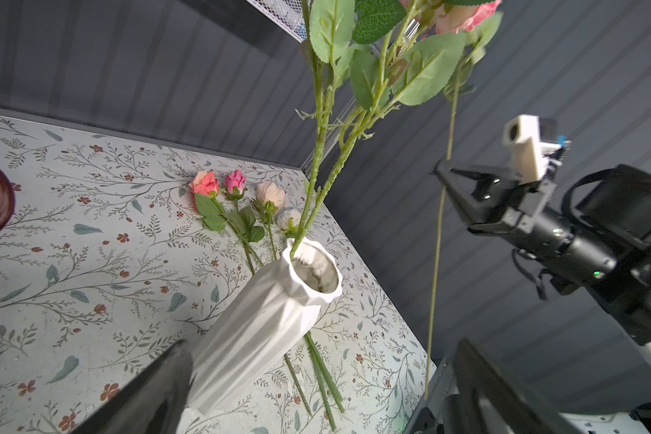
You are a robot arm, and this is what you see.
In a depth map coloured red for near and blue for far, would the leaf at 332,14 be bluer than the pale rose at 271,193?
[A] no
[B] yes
A
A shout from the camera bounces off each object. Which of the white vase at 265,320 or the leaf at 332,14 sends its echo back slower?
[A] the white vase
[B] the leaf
A
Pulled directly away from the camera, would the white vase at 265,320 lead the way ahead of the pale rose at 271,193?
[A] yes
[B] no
B
